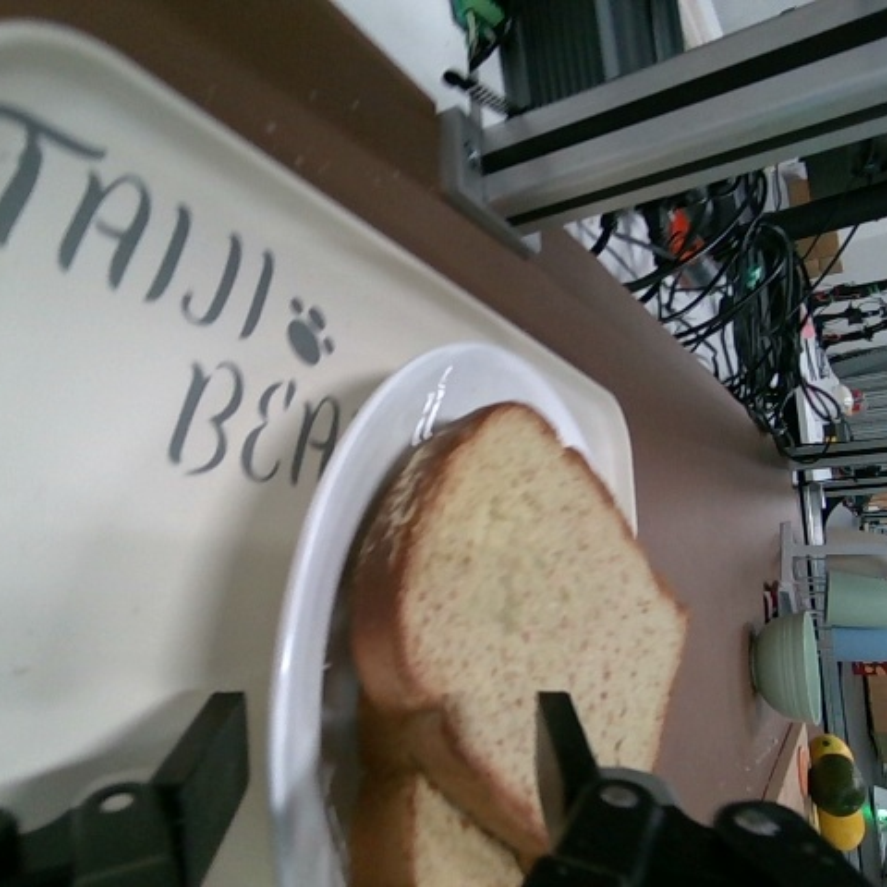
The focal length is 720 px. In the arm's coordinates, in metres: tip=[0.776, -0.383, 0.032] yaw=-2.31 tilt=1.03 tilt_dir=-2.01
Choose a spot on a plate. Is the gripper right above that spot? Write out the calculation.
Plate: pixel (453, 379)
Where the gripper would land: (254, 706)
Offset right in the image ~ 0.045 m
Offset up in the image ~ 0.093 m
Image right, in the arm's axes = (cos(yaw), sin(yaw)) = (cos(-2.31), sin(-2.31)) = (-0.674, -0.739)
Image up, in the arm's axes = (-sin(yaw), cos(yaw)) = (0.739, -0.674)
Move = offset right * image right + offset up * image up = 0.045 * (-0.674, -0.739) + 0.093 * (0.739, -0.674) = (0.038, -0.096) m
Target = tip + move = (0.776, -0.383) + (0.038, -0.096) = (0.814, -0.479) m
Length of the move = sqrt(0.038**2 + (-0.096)**2) = 0.103 m
Lined up (within 0.02 m)? 0.103 >= 0.02, so no
